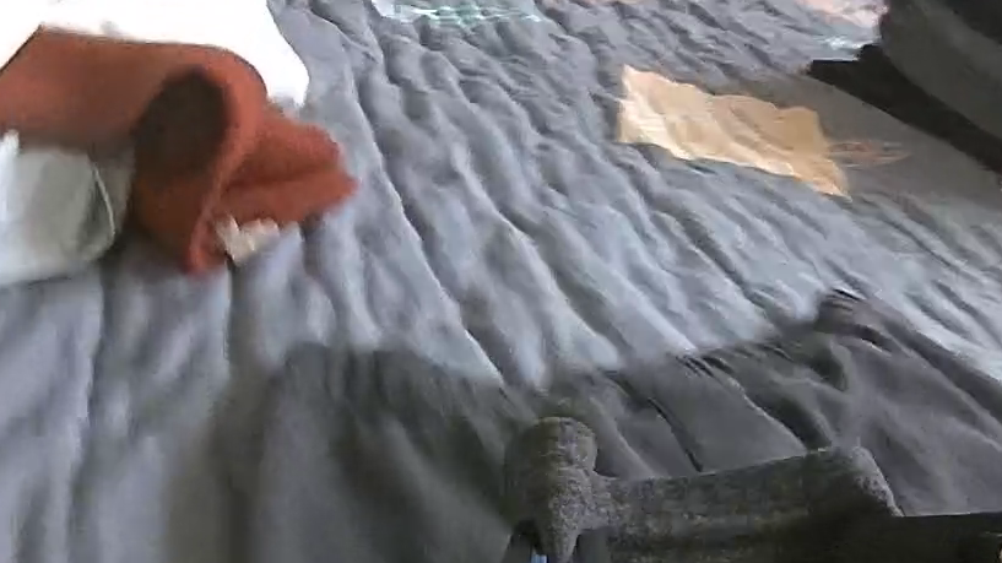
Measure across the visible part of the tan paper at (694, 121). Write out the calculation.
Real size ≈ 18.0 cm
Endpoints: (618, 103), (836, 156)
Size in pixels = √((836 - 618)² + (156 - 103)²) = 224 px
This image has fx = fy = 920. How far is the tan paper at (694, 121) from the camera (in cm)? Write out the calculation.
Depth = focal length × real size / size in pixels = 920 × 18.0 / 224 = 73.9 cm
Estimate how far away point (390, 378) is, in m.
0.33
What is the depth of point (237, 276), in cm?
40.2
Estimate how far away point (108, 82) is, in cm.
41.2
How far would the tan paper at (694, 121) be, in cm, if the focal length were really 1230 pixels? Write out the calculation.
Depth = focal length × real size / size in pixels = 1230 × 18.0 / 224 = 98.8 cm
